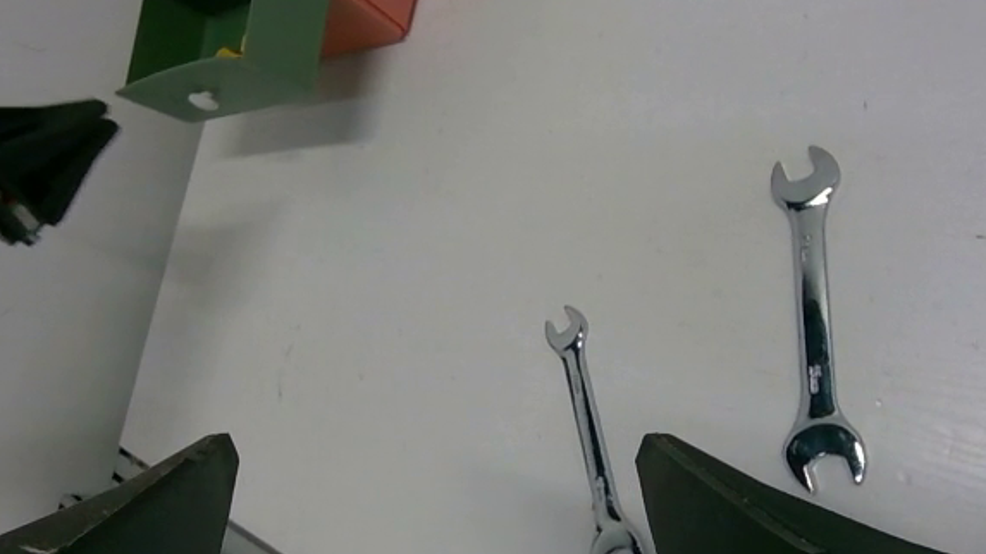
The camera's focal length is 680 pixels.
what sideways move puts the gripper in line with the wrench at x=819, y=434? Right 16.6 cm
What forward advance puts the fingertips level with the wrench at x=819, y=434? 8.2 cm
